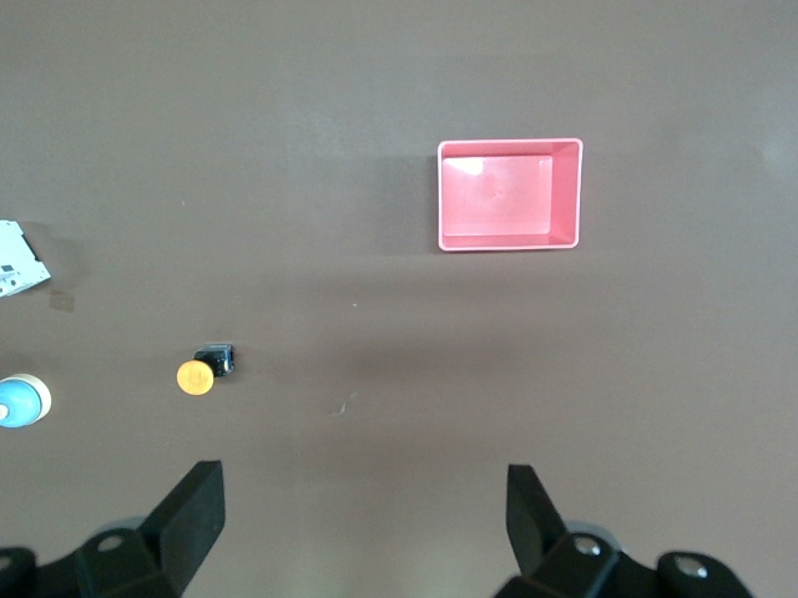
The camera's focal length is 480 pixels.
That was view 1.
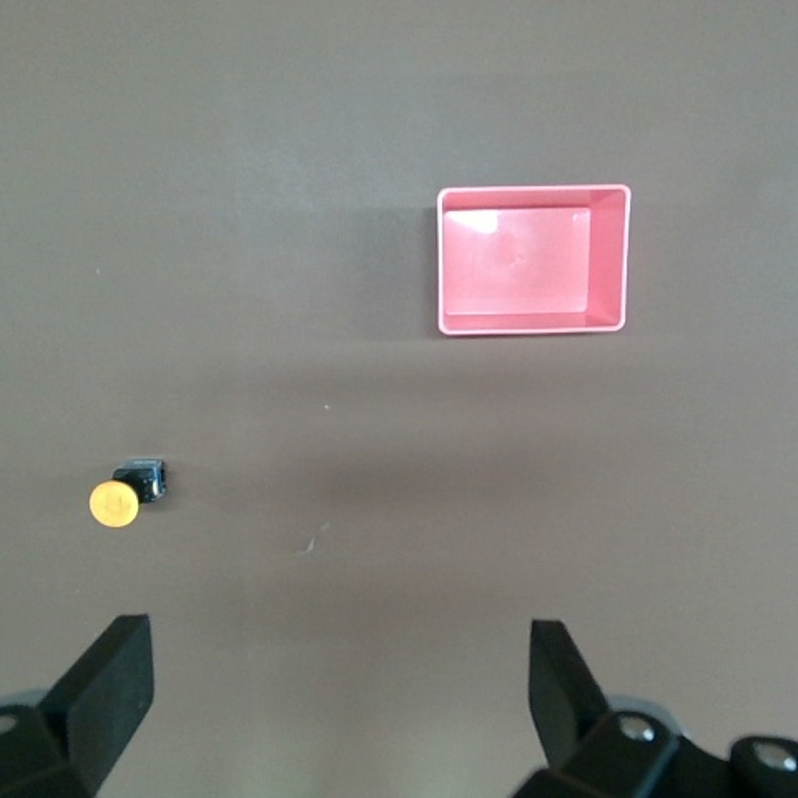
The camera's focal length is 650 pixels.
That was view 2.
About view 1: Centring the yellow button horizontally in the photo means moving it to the right.
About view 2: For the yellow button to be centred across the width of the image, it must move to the right.
